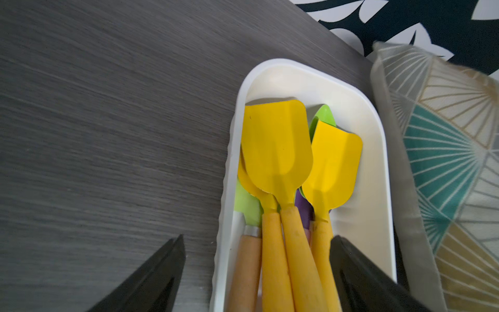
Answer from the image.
fingertip distance (the storage box at (283, 63)) - 14.0cm
